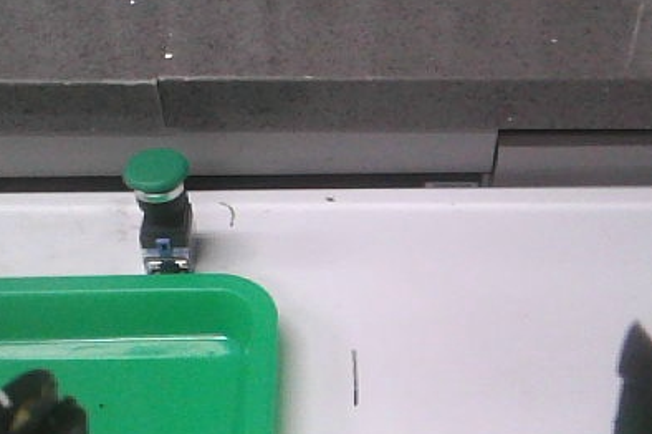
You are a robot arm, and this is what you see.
[request] Ignore everything else; how wide is the green button? Tell me briefly.
[reply] It measures about 36 mm.
